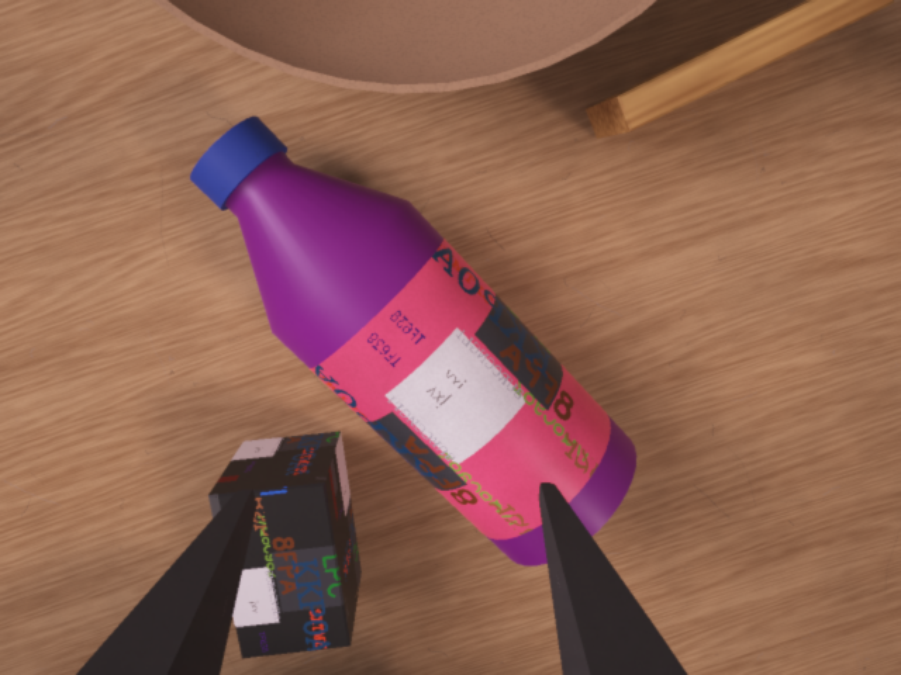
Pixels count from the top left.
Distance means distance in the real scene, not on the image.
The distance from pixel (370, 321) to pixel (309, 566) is 9.8 cm.
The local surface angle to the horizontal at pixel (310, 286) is 30°.
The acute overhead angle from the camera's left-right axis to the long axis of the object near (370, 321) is 47°.
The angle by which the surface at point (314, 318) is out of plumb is 69°.
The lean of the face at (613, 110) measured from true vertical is 0°.
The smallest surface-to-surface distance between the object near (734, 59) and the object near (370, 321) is 6.7 cm.
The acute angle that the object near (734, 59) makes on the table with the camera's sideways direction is 26°.
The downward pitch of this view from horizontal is 76°.
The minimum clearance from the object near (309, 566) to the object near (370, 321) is 2.3 cm.
